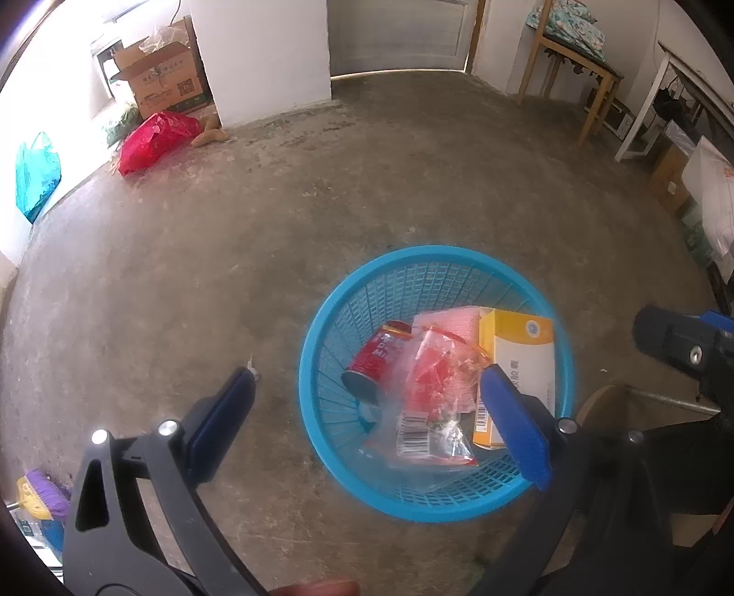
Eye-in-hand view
Q1. Let me know the depth of the point at <147, 284>. Use millimeters. Leave out the unit.
A1. 499

Q2. Please tell me the depth of the point at <305, 91> as seen from the camera. Use millimeters. Leave out the unit.
A2. 769

Q3. What is the direct line distance between the point at <147, 284> and the point at <305, 91>? Use millimeters. Leave out the unit.
A3. 780

